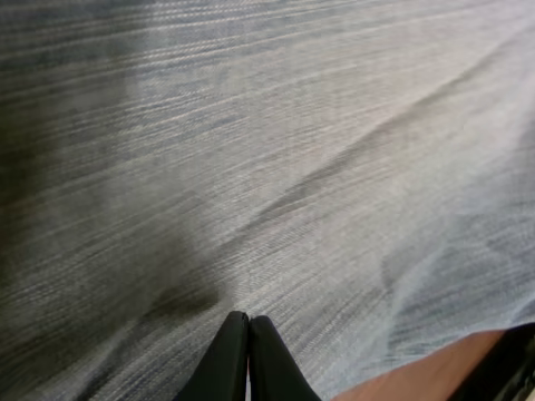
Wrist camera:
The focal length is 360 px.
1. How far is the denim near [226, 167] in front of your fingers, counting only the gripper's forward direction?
0.8 in
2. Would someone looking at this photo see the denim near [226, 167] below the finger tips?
no
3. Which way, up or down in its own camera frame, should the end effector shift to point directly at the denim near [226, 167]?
up
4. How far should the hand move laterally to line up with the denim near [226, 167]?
left: 0.2 in
